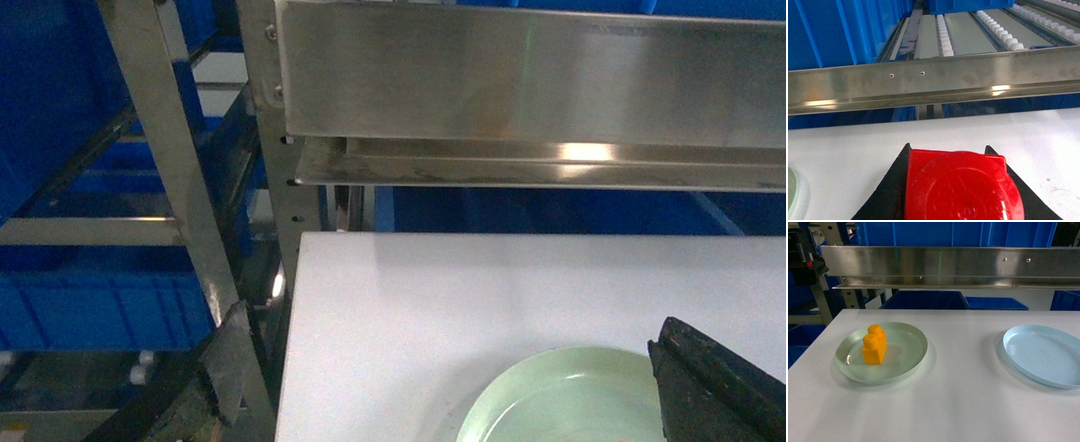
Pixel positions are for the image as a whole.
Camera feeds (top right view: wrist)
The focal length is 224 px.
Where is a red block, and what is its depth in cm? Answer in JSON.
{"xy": [958, 192], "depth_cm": 6.3}
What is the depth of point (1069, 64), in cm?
40.1
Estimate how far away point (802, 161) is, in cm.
46.5
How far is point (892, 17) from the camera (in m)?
0.620
